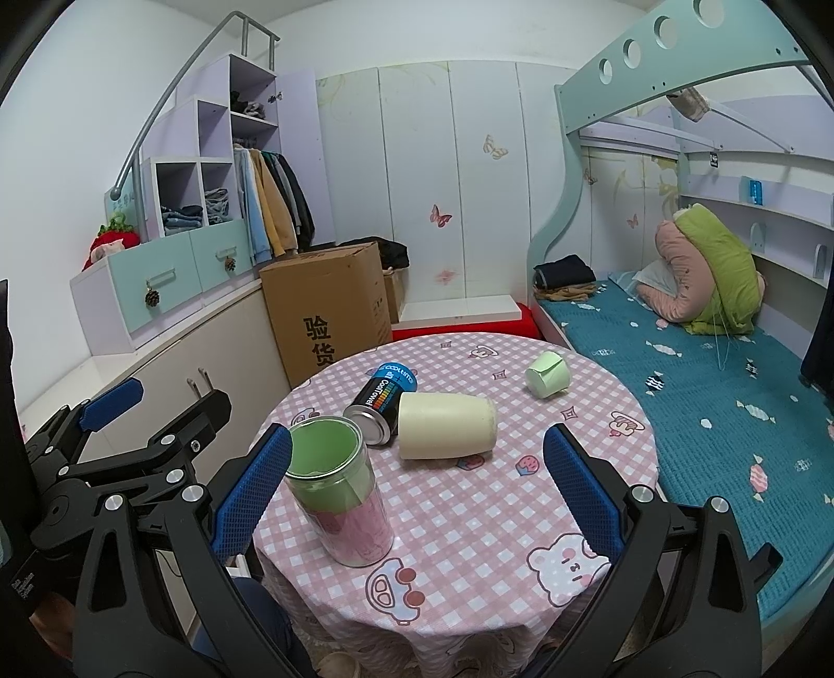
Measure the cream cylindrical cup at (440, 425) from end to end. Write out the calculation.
Actual size ~ 10.5 cm
Edge pixels: (398, 425), (497, 425)
Size in the image = 497 - 398 = 99 px
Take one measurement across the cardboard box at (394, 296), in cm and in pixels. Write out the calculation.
Actual size ~ 29.5 cm
Edge pixels: (394, 269), (394, 324)
Size in the image = 324 - 269 = 55 px
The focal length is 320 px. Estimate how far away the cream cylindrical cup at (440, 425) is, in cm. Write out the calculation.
Distance from the camera = focal length * actual size / size in the image = 320 * 10.5 / 99 = 33.9 cm
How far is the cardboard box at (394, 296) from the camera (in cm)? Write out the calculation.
Distance from the camera = focal length * actual size / size in the image = 320 * 29.5 / 55 = 171.6 cm
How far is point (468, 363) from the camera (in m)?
0.56
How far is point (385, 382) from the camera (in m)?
0.42
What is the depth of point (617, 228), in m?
1.62
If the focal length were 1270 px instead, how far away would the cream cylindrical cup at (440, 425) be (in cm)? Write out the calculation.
Distance from the camera = focal length * actual size / size in the image = 1270 * 10.5 / 99 = 134.7 cm
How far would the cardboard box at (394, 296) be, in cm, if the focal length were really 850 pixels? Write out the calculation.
Distance from the camera = focal length * actual size / size in the image = 850 * 29.5 / 55 = 455.9 cm
